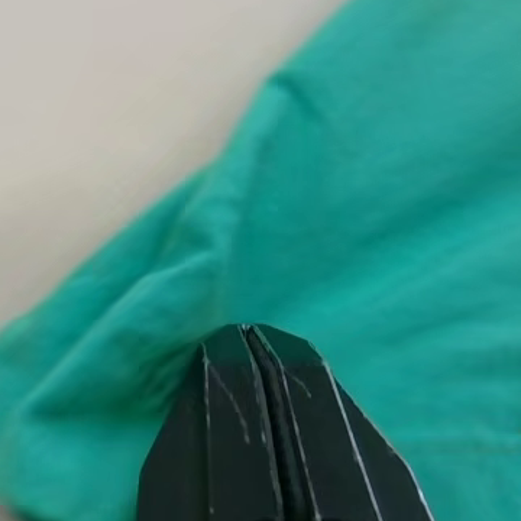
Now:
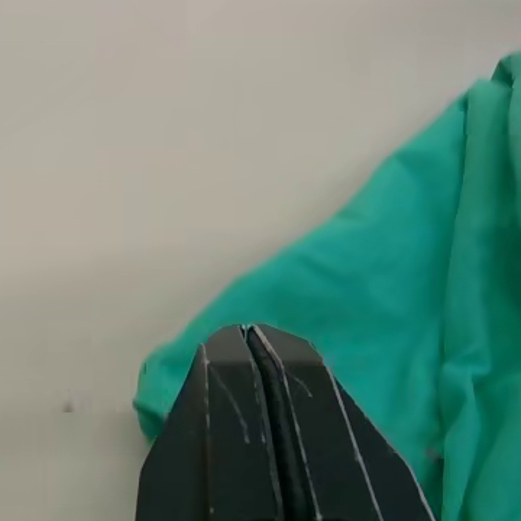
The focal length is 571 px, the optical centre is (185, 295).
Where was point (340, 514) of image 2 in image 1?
on the gripper
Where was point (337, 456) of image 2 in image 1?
on the gripper
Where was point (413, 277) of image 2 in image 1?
[372, 223]
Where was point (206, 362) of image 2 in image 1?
on the gripper
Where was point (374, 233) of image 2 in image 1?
[301, 159]
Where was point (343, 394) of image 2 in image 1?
on the gripper
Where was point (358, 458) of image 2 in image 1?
on the gripper
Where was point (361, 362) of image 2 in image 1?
hidden
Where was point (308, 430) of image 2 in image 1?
on the gripper
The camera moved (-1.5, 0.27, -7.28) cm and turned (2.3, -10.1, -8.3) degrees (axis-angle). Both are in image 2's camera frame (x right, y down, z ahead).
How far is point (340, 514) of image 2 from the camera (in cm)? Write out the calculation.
Match in image 1: it moves with the camera, so can't triangulate
Depth ≈ 5.7 cm
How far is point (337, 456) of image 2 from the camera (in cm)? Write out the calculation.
Match in image 1: it moves with the camera, so can't triangulate
Depth ≈ 6.3 cm
